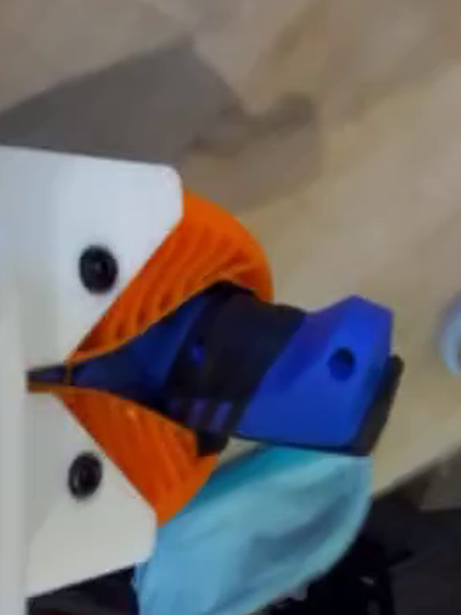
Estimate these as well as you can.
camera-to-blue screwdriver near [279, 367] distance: 154 millimeters
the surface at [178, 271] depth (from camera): 152 millimeters
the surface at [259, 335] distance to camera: 157 millimeters
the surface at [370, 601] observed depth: 2364 millimeters
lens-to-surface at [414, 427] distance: 457 millimeters
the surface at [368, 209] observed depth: 323 millimeters
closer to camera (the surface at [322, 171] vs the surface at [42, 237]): The surface at [42, 237]
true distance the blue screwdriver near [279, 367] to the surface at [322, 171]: 175 millimeters
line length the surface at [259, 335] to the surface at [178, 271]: 25 millimeters
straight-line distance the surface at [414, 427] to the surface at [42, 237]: 393 millimeters
